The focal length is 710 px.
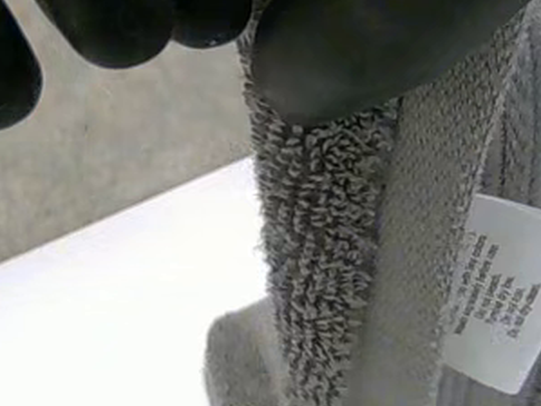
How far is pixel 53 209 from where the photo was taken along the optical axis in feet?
2.399

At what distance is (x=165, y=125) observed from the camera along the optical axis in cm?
76.3

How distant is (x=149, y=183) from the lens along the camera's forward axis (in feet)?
2.519

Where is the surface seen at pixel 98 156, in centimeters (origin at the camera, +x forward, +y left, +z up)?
(73.9, 18.2, 4.9)

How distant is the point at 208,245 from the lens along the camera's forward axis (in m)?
0.600

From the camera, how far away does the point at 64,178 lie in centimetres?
72.9

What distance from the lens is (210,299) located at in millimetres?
510

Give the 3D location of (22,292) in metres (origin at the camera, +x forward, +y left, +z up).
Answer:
(0.624, 0.220, -0.079)

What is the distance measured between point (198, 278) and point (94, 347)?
9.5 cm

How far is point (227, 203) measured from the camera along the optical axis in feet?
2.243

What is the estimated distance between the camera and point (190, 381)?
0.423 metres

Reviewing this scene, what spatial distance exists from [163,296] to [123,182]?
0.251 m

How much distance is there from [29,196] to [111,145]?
99mm

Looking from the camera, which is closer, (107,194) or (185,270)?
(185,270)

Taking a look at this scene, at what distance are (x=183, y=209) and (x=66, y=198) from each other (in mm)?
132
